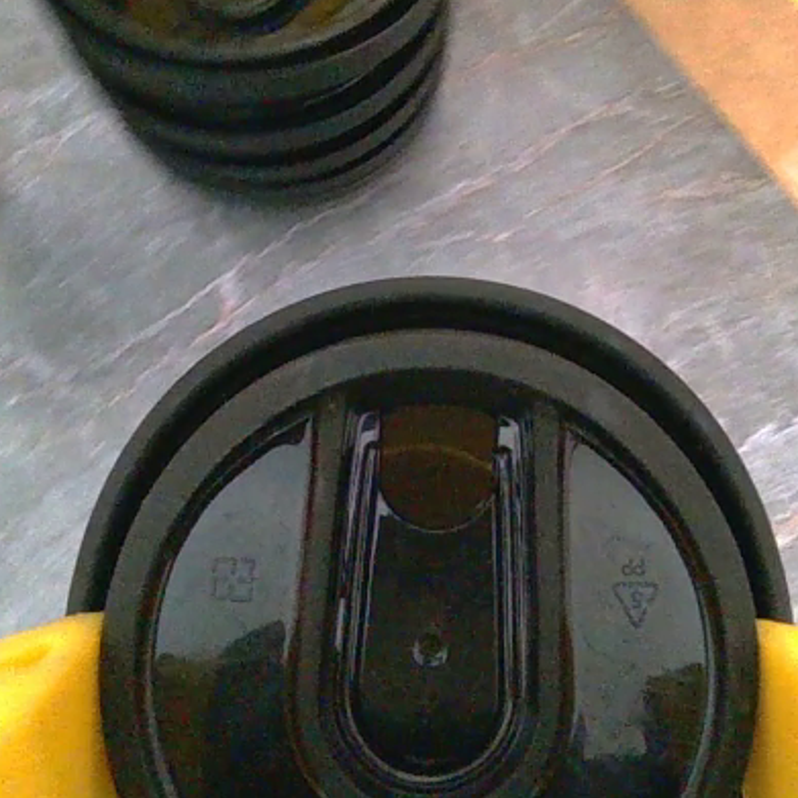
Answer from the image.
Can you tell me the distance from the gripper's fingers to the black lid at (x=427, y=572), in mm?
around 13mm
